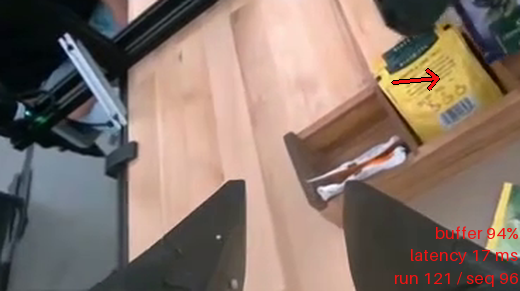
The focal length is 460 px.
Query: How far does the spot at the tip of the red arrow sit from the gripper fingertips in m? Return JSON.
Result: {"estimate_m": 0.260}
